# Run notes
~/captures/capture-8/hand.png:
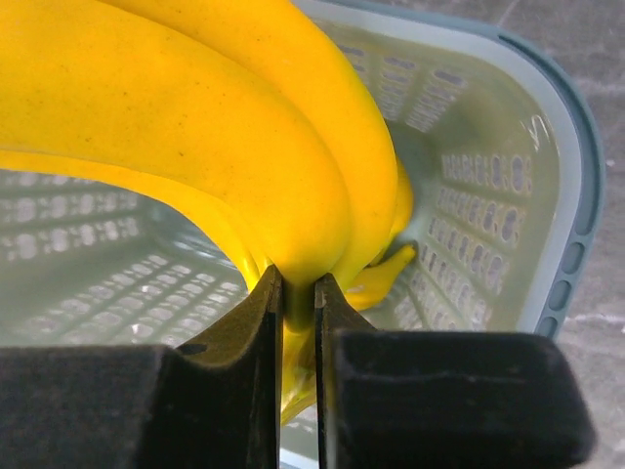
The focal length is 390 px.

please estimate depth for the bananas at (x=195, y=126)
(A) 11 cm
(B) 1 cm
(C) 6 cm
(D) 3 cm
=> A
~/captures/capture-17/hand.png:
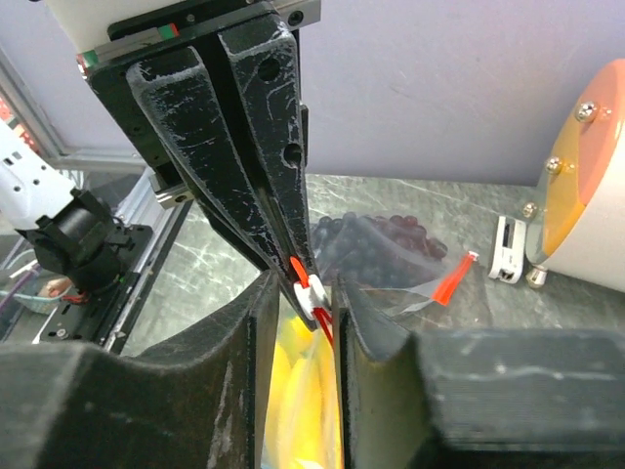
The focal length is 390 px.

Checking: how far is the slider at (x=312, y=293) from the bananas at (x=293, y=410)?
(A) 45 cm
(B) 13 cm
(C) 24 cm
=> B
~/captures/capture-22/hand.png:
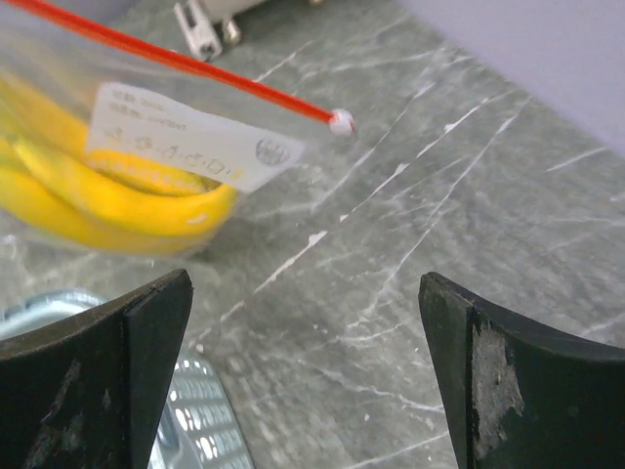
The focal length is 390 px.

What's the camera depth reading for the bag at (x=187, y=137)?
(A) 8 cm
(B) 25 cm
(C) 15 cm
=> B
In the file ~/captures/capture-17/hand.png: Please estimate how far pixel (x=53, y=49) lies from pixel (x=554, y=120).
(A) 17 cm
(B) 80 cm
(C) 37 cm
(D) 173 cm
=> B
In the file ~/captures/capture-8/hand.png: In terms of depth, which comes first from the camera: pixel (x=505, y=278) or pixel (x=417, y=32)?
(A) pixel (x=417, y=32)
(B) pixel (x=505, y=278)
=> A
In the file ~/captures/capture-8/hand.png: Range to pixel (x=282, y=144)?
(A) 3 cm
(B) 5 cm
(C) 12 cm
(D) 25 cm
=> C
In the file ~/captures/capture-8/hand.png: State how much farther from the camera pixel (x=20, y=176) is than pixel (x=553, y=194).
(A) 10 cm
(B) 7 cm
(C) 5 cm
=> A
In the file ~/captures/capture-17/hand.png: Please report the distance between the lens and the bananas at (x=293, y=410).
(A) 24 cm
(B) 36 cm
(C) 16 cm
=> A
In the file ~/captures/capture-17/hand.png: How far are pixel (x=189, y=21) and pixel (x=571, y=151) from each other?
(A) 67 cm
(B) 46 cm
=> B
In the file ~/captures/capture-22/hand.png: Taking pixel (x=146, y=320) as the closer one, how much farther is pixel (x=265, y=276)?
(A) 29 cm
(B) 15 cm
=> A
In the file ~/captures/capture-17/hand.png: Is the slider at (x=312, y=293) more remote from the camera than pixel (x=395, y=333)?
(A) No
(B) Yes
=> B
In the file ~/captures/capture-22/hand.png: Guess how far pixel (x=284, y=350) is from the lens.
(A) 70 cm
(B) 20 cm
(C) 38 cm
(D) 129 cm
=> C
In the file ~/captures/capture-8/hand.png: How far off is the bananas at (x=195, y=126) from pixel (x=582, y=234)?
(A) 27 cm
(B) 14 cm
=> B
